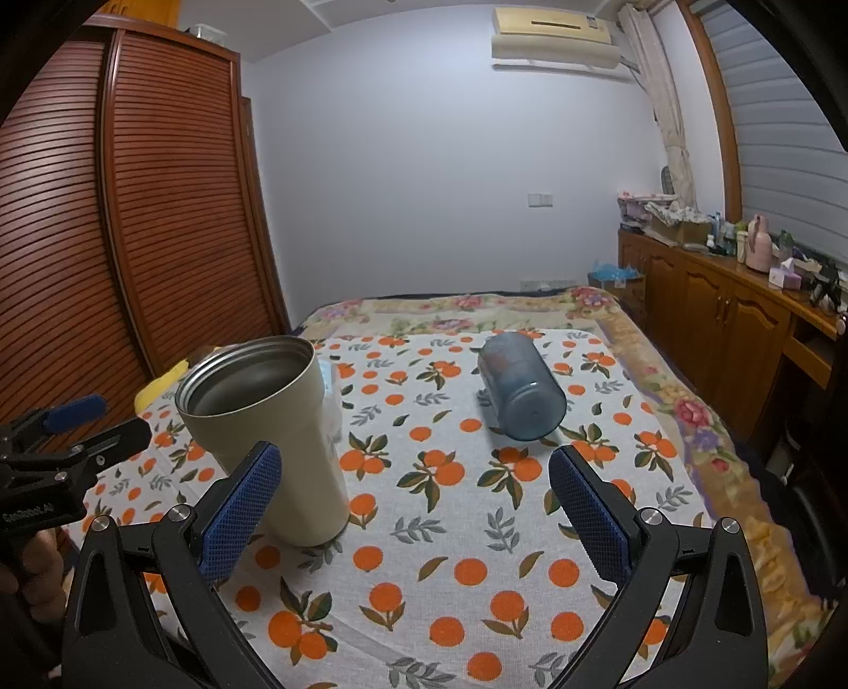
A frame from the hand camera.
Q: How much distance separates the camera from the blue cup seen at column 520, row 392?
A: 10.0 in
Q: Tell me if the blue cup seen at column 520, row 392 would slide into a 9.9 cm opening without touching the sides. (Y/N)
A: Y
